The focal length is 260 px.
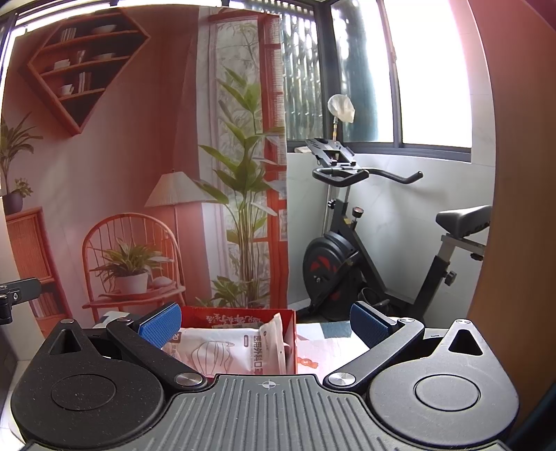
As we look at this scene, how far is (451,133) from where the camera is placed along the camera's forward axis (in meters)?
0.966

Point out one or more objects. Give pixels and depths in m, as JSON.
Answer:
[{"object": "black exercise bike", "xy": [351, 257], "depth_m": 1.185}, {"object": "red cardboard box", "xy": [239, 316], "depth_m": 0.604}]

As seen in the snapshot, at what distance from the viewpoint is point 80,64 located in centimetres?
62.0

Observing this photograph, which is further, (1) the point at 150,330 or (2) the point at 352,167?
(2) the point at 352,167

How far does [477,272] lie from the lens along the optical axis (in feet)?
2.749

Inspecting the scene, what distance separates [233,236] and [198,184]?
0.268 meters

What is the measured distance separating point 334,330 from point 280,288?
58.2 centimetres

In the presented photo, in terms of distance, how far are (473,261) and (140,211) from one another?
1388mm

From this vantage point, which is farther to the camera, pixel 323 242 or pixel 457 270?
pixel 323 242

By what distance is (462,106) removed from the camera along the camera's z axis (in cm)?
84.9

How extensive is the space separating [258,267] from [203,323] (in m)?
0.596

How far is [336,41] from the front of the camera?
57.19 inches

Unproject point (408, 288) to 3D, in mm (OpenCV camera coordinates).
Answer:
(753, 242, 1209)

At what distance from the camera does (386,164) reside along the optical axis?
1.226 m

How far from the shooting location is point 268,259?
1205 millimetres

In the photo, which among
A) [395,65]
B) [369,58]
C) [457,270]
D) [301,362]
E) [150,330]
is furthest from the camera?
[369,58]

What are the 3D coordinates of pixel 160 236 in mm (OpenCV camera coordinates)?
(-416, -26, 971)

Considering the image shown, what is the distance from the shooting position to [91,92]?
684 mm
